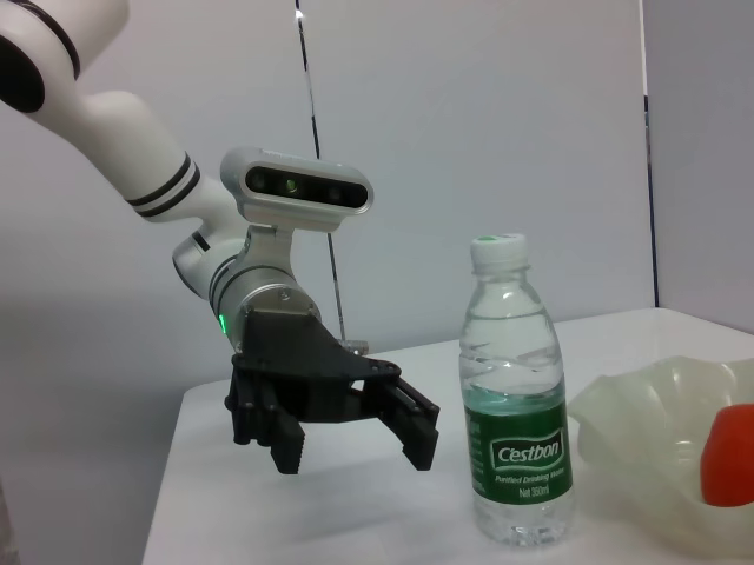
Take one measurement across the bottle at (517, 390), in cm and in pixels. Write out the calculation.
Physical size ≈ 5.8 cm
Opposite edges: (462, 395), (564, 386)
Size in the image = √((564 - 462)² + (395 - 386)²) = 102 px
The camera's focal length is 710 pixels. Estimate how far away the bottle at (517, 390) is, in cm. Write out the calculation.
Depth = focal length · physical size / size in the image = 710 · 5.8 / 102 = 40.4 cm
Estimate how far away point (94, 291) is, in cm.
80.7
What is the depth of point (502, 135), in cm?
87.1
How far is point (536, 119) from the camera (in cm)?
87.3
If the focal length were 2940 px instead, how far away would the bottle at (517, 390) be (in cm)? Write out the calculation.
Depth = focal length · physical size / size in the image = 2940 · 5.8 / 102 = 167.2 cm
